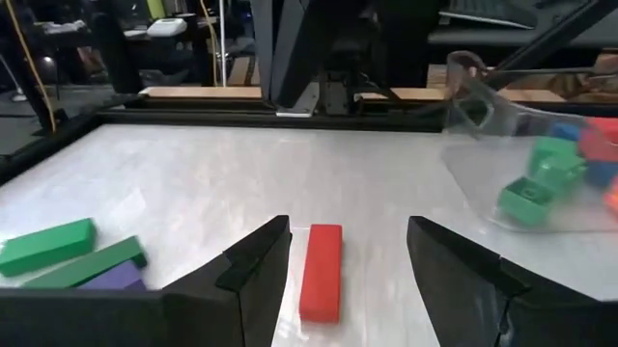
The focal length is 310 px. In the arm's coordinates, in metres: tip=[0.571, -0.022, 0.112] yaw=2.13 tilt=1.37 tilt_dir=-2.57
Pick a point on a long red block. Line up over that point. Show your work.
Long red block: pixel (321, 272)
Spot straight below the gripper: below the picture
Gap right in the picture ≈ -0.008 m
Gap up in the picture ≈ 0.069 m
Picture right, in the arm's axes = (cos(yaw), sin(yaw)) = (cos(2.13), sin(2.13)) = (-0.531, 0.848)
Picture up, in the arm's axes = (-sin(yaw), cos(yaw)) = (-0.848, -0.531)
Move = gap right × picture right + gap up × picture up = -0.008 × (-0.531, 0.848) + 0.069 × (-0.848, -0.531) = (-0.054, -0.043) m
Goal = tip + move = (0.571, -0.022) + (-0.054, -0.043) = (0.517, -0.065) m
Length of the move = √((-0.054)² + (-0.043)²) = 0.069 m
Lined up already (within 0.02 m)? 0.069 ≥ 0.02, so no
